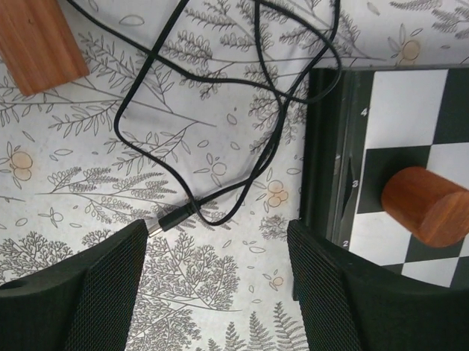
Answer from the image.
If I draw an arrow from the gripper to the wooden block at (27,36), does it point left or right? left
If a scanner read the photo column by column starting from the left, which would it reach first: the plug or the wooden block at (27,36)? the wooden block
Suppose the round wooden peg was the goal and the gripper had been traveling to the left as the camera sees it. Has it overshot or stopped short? overshot
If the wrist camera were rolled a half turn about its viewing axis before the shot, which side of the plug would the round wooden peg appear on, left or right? left
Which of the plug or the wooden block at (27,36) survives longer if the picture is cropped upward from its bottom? the wooden block
